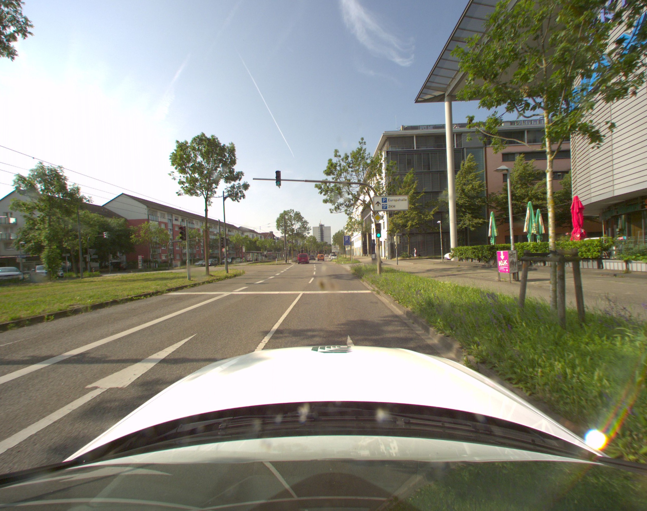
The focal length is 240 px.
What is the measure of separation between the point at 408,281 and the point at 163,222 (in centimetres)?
7087

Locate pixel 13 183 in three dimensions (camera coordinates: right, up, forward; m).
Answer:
(-20.15, 4.46, 15.53)

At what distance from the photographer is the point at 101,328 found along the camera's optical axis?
5337mm

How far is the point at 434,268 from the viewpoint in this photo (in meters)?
18.1

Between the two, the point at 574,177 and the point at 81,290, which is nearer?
the point at 81,290

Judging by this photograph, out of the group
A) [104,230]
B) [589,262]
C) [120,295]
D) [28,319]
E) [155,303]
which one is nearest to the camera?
[28,319]

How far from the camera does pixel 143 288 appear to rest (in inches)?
446

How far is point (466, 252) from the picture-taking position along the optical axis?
66.8ft

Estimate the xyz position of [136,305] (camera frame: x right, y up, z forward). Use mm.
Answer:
(-6372, -1670, 8041)

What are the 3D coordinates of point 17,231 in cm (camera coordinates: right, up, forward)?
(-5395, 379, 4204)

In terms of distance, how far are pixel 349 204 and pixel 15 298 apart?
56.8 ft

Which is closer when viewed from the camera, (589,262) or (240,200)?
(589,262)

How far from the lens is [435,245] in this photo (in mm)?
41210

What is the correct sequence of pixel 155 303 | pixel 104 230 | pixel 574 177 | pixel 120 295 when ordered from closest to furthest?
pixel 155 303, pixel 120 295, pixel 574 177, pixel 104 230

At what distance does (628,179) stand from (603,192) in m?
1.64

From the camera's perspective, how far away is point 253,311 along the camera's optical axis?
22.0 feet

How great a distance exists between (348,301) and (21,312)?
28.7ft

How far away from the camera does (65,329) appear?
5285 mm

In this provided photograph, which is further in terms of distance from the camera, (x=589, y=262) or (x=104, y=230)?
(x=104, y=230)

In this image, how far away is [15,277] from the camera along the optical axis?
2197 cm

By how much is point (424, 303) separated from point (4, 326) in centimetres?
927

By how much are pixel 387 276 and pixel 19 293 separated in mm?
17379

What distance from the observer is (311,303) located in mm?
7634
